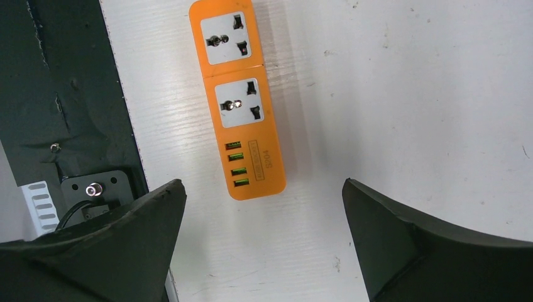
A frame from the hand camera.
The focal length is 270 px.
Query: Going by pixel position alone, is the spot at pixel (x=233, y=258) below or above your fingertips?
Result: Below
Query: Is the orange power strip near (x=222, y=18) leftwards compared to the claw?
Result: Yes
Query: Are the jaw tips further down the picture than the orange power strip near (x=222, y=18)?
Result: Yes
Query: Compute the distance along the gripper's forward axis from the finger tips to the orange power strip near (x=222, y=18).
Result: About 0.124 meters
